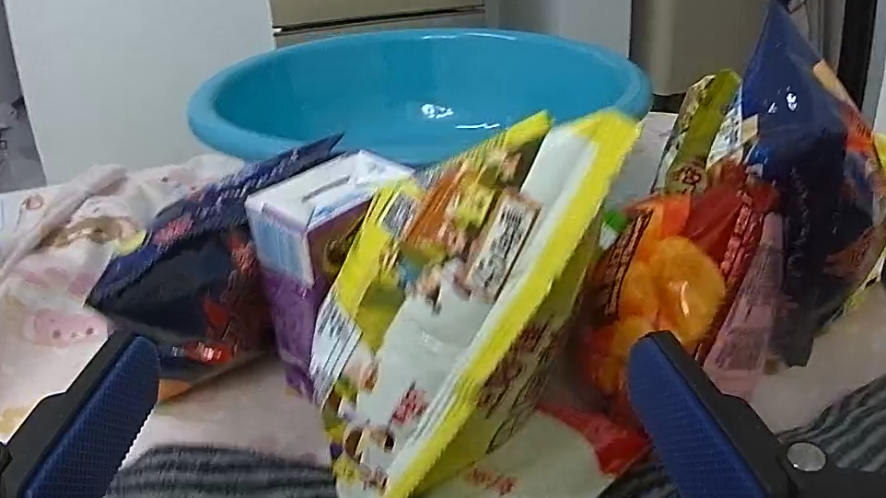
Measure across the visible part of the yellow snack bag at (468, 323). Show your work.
Actual size ≈ 7.1 cm
Edges: (340, 272), (551, 356)
Size in pixels = sqrt((551 - 340)^2 + (356 - 272)^2) = 227 px
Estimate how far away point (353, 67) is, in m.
0.549
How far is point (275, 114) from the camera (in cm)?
48.6
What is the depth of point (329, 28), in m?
1.291
